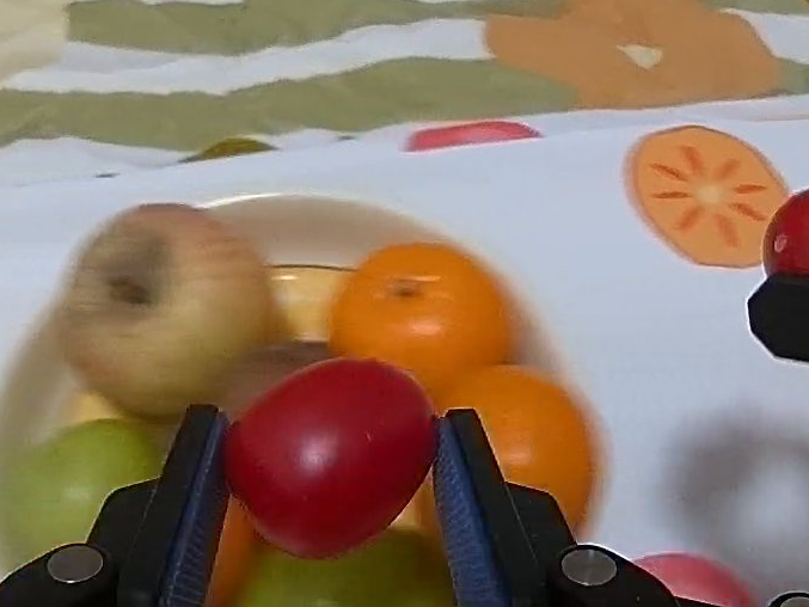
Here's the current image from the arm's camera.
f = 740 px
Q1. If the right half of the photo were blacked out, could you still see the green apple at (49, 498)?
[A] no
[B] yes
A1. [B] yes

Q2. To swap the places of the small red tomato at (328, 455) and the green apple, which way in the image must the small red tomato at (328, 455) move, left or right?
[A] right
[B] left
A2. [B] left

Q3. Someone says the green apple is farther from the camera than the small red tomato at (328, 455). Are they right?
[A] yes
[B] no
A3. [A] yes

